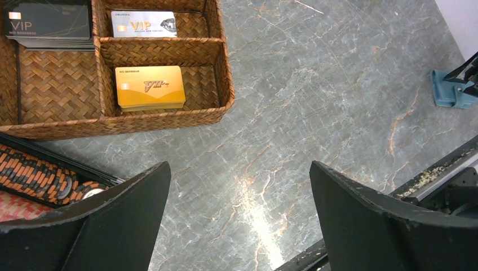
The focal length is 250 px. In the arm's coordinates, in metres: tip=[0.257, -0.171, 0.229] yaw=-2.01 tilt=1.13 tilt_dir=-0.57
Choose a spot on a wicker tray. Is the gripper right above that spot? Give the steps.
Wicker tray: at (58, 105)
Going straight down, the gripper lands at: (199, 183)
Error right in the image ~ -0.186 m
Error up in the image ~ 0.096 m
Image right, in the arm's axes = (cos(yaw), sin(yaw)) = (cos(-2.01), sin(-2.01)) = (-0.425, -0.905)
Image up, in the arm's axes = (-sin(yaw), cos(yaw)) = (0.905, -0.425)
Move = error right * image right + error up * image up = -0.186 * (-0.425, -0.905) + 0.096 * (0.905, -0.425) = (0.166, 0.128) m
Target = tip + move = (0.257, -0.171) + (0.166, 0.128) = (0.423, -0.043) m
Distance to move = sqrt(0.166**2 + 0.128**2) = 0.210 m
Lined up (within 0.02 m)? 0.210 >= 0.02, so no
